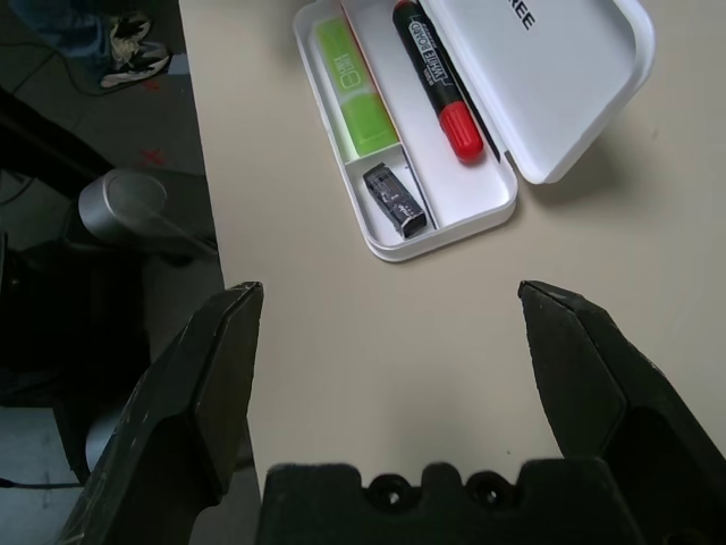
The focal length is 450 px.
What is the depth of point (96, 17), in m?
1.306
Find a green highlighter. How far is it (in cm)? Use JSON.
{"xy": [366, 118], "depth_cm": 27.0}
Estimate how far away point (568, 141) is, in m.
0.202
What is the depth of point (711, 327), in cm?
20.6
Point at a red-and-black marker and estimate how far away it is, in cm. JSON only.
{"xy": [414, 27], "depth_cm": 27.9}
